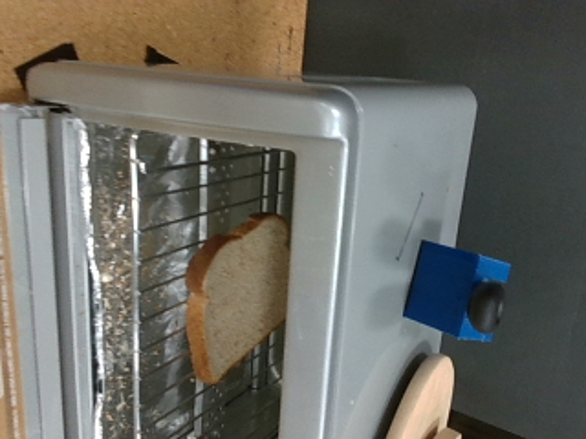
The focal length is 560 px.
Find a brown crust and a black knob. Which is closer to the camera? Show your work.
Brown crust: at (200, 264), depth ≈ 34.0 cm
Black knob: at (488, 302), depth ≈ 25.6 cm
Comparison: 25.6 < 34.0
Closer to the camera: black knob
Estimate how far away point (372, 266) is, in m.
0.29
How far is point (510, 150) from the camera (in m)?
0.54
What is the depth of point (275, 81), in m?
0.26
